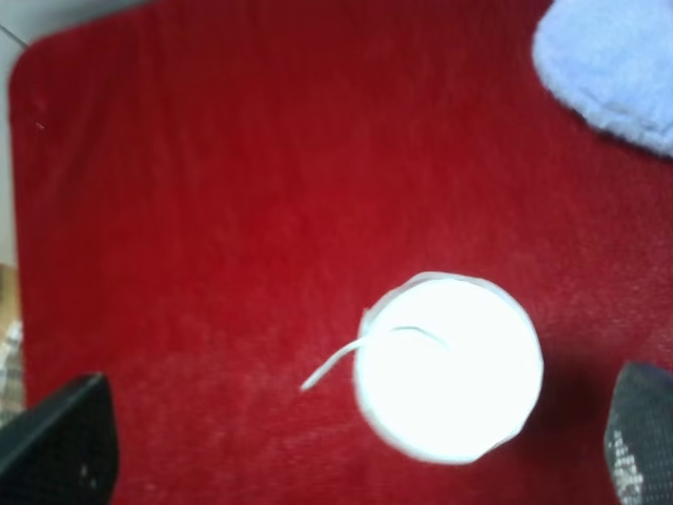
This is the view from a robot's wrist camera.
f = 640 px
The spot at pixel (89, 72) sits 39.1 cm from the camera.
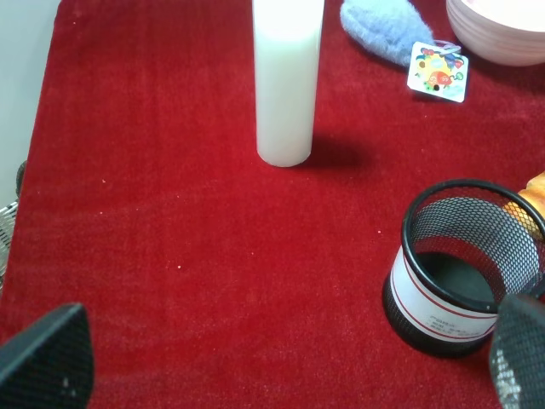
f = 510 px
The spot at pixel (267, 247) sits 41.2 cm from the camera.
